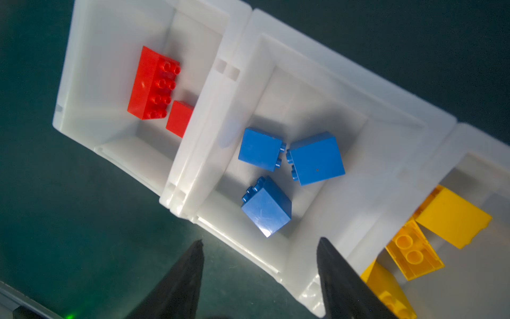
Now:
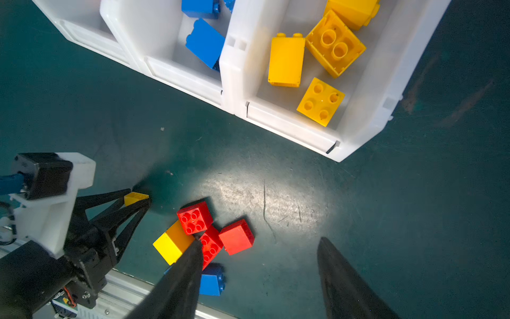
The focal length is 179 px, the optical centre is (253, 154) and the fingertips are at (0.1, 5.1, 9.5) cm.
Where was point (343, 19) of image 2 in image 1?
[424, 232]
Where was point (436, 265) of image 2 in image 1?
out of view
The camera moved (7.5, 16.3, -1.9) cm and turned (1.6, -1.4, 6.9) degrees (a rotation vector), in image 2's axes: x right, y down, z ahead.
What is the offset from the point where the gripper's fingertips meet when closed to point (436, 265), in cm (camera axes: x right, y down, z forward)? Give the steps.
Match in image 1: out of view, so can't triangulate
Estimated depth ≈ 20.7 cm
Right of the camera ≈ 21.1 cm
Down from the camera ≈ 12.1 cm
Offset = (right, down, depth) − fingertips = (21.1, 12.1, 20.7) − (0.1, 5.1, 9.5) = (21.0, 7.0, 11.2) cm
Between the fingers? no
